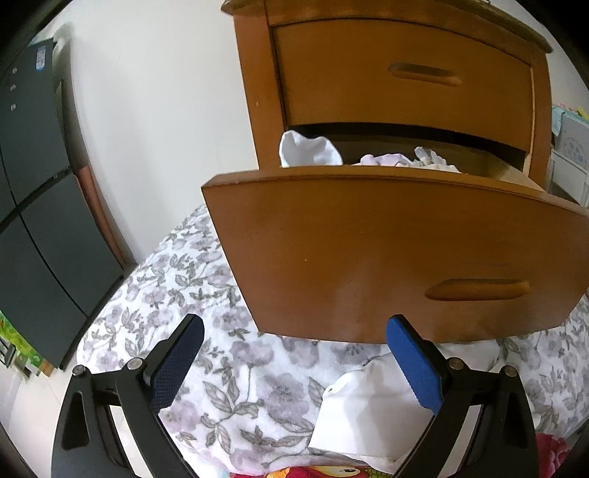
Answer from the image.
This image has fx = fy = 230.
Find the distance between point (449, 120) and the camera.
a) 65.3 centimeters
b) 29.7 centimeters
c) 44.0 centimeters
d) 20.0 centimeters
d)

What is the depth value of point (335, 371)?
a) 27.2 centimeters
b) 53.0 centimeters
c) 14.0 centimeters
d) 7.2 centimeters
a)

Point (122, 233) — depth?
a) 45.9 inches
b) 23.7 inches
a)

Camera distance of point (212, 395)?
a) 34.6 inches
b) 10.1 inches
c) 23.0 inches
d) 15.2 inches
b)

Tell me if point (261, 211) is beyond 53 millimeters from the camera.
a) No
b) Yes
b)

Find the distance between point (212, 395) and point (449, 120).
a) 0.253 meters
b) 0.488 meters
b)

